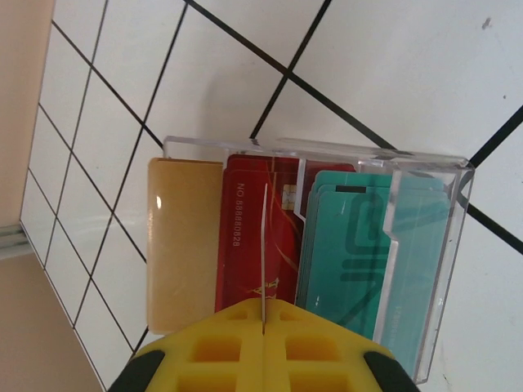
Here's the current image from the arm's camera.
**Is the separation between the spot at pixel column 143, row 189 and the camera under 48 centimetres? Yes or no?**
Yes

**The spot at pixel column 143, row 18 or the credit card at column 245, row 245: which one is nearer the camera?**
The credit card at column 245, row 245

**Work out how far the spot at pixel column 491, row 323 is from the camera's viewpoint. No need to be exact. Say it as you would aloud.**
Thirteen centimetres

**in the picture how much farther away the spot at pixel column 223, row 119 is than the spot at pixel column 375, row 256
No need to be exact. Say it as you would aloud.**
Nine centimetres

